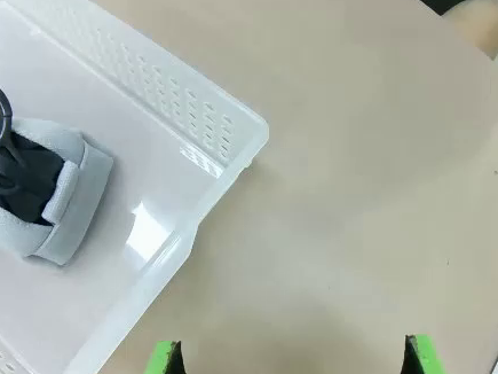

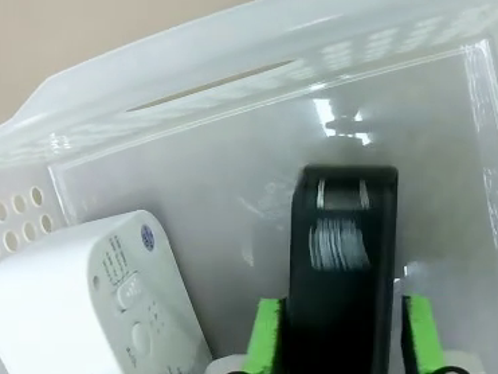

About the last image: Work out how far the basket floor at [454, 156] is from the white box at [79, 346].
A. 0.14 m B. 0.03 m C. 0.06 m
A.
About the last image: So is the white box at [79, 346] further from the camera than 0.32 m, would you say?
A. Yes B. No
B.
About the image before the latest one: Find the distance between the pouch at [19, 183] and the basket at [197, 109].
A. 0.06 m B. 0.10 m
B.
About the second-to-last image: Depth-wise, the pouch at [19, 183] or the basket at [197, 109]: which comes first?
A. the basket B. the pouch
B.
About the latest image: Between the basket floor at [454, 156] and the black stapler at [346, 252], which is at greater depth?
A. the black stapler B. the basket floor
B.
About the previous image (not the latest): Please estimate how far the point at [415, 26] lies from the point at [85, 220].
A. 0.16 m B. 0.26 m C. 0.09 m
B.
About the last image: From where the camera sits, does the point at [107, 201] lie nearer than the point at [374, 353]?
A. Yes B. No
B.
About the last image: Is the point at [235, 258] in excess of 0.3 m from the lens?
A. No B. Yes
A.
